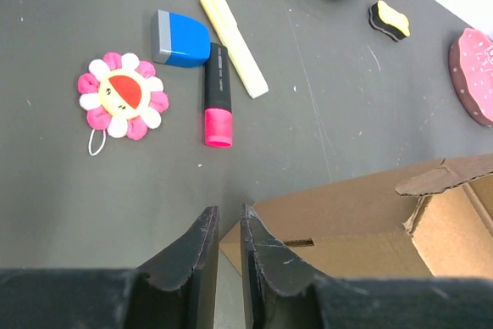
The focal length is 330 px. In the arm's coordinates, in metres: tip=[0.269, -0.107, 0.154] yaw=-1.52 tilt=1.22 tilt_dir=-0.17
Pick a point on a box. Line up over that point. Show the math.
Box: at (357, 230)
Spot straight below the gripper: (142, 238)
Gap right in the picture ~ 0.070 m
Gap up in the picture ~ -0.006 m, after correcting for the viewing angle (in raw pixels, the point is above the landing spot)
Picture right, in the arm's axes = (cos(yaw), sin(yaw)) = (cos(-1.52), sin(-1.52)) = (0.051, -0.999)
Picture up, in the arm's axes = (-sin(yaw), cos(yaw)) = (0.999, 0.051)
Move = gap right * picture right + gap up * picture up = 0.070 * (0.051, -0.999) + (-0.006) * (0.999, 0.051) = (-0.002, -0.070) m
Target = tip + move = (0.269, -0.107) + (-0.002, -0.070) = (0.267, -0.177) m
Distance to move = sqrt((-0.002)**2 + (-0.070)**2) = 0.070 m
Lined up to begin with (within 0.02 m)? 0.070 >= 0.02, so no
